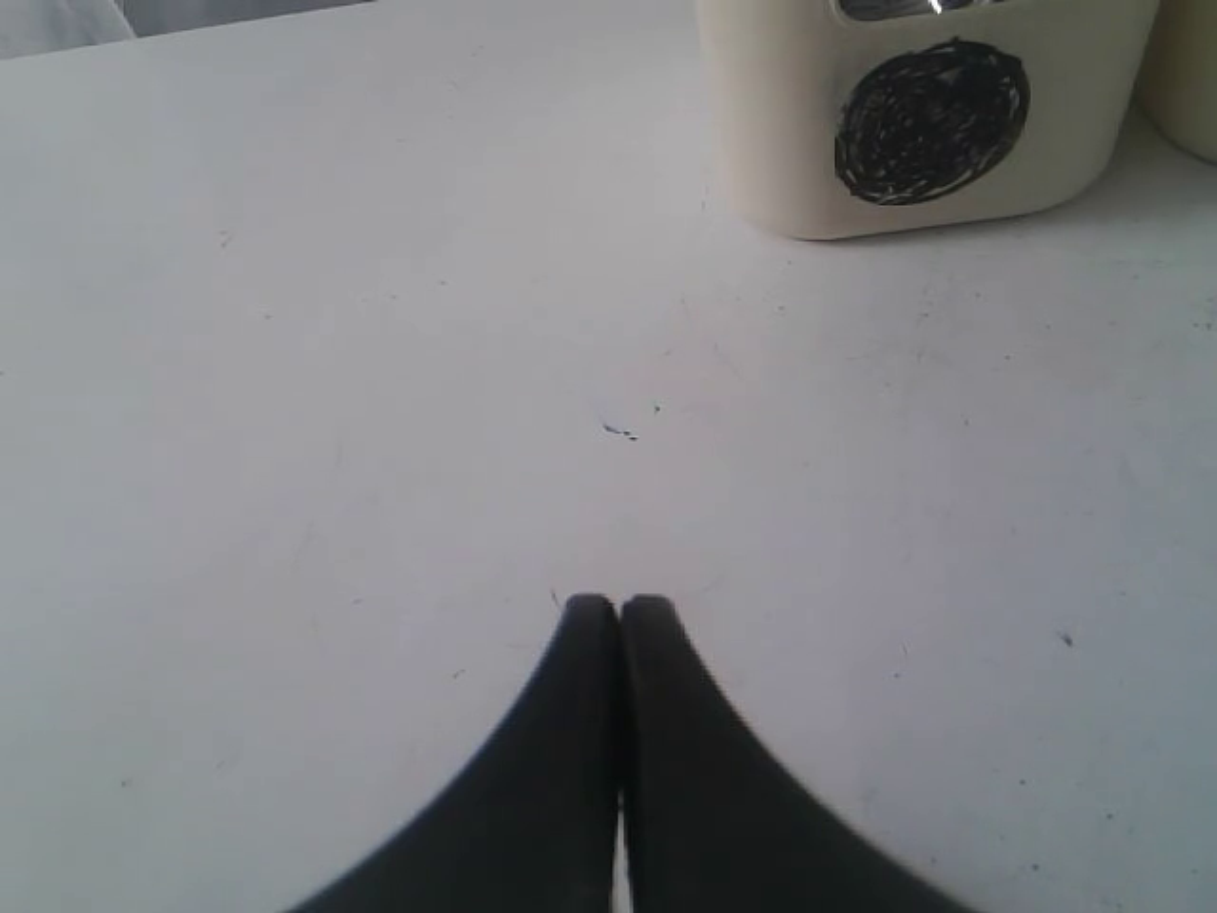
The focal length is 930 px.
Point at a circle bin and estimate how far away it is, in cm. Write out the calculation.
Pixel: (765, 134)
Opposite edges: (723, 119), (1122, 119)
Size in pixels = 1122 − 723 = 399 px
Physical size ≈ 14.4 cm
Depth = focal length × physical size / size in pixels = 930 × 14.4 / 399 = 33.6 cm
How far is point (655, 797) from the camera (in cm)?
7.4
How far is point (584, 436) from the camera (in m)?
0.320
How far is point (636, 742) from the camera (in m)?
0.085
